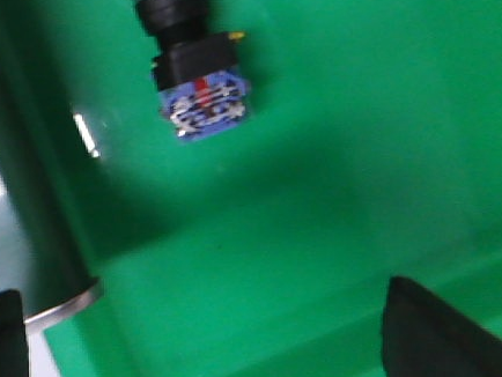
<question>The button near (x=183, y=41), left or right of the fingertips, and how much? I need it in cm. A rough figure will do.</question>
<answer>1 centimetre left, roughly.</answer>
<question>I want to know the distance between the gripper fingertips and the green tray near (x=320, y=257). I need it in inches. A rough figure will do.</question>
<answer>Roughly 6 inches.</answer>
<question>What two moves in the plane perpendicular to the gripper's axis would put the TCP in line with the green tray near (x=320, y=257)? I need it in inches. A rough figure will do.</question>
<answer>Go 2 inches to the right and 2 inches down.</answer>
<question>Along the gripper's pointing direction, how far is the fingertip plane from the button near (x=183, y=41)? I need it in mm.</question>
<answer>131 millimetres more.</answer>
